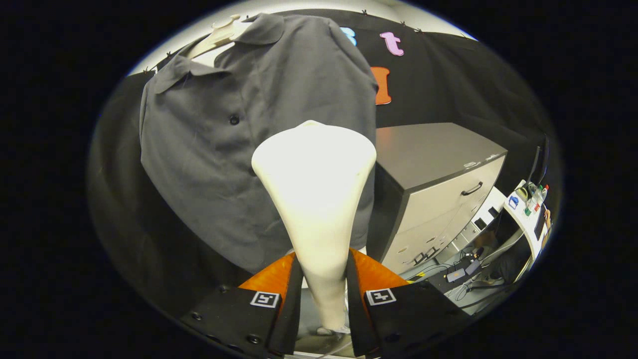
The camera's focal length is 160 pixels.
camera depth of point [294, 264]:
113 mm
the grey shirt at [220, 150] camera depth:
209 mm
